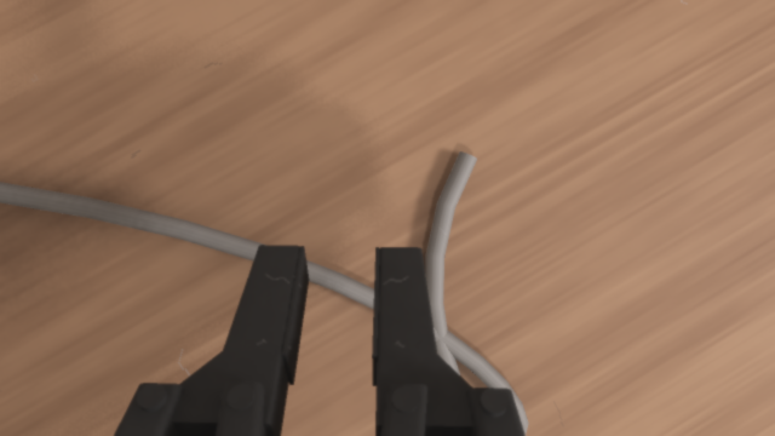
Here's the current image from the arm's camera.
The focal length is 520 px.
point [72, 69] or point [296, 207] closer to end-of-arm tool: point [296, 207]
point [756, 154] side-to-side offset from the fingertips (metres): 0.15 right
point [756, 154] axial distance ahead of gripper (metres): 0.08
